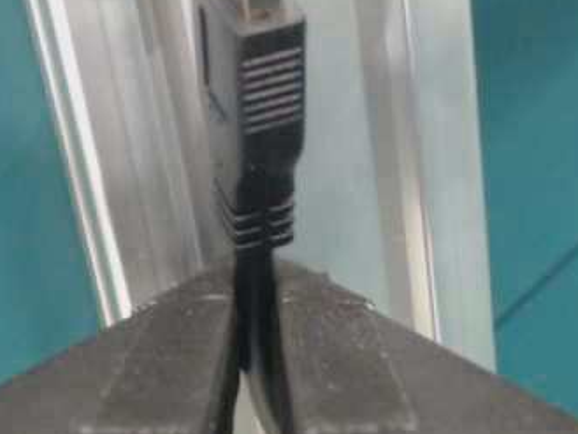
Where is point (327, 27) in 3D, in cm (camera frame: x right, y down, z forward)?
(0.5, -2.6, 15.7)

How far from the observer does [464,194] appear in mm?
175

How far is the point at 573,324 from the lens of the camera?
0.750 feet

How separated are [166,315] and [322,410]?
1.40 inches

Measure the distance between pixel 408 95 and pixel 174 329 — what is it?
0.210 feet

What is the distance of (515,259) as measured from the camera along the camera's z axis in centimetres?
21.8

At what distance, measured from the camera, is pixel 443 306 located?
18.4 cm

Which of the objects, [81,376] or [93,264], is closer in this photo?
[81,376]

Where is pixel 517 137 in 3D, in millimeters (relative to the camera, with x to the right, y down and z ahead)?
(41, -14, 207)

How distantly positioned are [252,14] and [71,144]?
0.149 ft

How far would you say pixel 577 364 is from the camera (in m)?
0.232

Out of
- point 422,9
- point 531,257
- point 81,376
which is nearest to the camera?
point 81,376

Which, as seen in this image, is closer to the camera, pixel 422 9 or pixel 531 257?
pixel 422 9

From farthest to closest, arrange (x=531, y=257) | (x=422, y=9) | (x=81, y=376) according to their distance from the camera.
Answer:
1. (x=531, y=257)
2. (x=422, y=9)
3. (x=81, y=376)

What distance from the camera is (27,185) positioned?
0.577 ft

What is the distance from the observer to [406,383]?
97 mm

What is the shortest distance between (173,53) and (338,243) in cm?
3.9

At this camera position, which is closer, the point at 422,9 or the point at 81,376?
the point at 81,376

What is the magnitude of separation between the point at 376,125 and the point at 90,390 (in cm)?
8.1

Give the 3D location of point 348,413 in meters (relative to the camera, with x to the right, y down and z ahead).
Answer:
(0.005, 0.016, 0.090)

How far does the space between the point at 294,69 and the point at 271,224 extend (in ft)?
0.072

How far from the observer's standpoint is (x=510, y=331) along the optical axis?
225mm

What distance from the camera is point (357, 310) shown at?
0.404 ft
